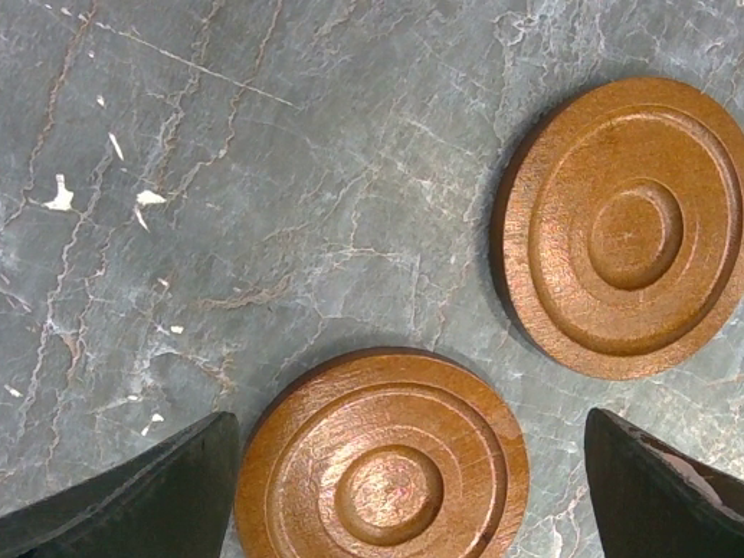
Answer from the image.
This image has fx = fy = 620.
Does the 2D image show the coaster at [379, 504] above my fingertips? Nope.
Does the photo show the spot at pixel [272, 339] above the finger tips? Yep.
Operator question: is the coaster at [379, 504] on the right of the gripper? Nope.
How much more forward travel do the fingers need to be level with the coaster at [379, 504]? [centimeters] About 2.1cm.
